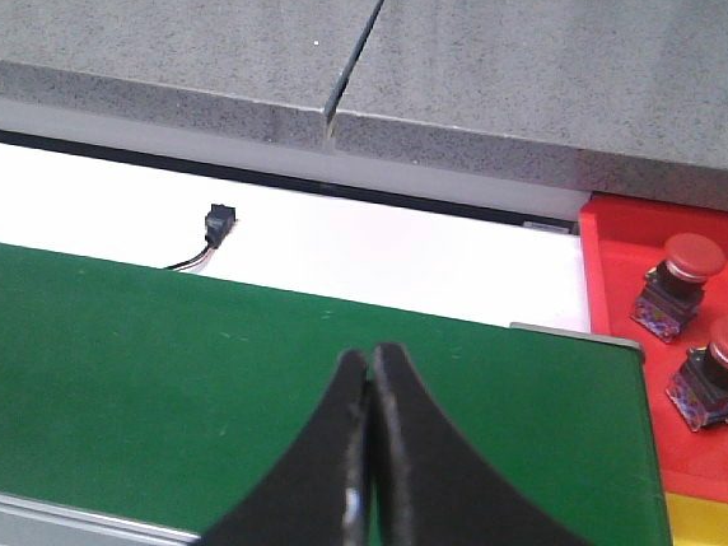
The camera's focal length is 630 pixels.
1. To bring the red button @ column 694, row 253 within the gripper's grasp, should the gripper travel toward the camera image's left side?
No.
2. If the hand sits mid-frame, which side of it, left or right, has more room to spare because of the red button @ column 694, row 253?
Left.
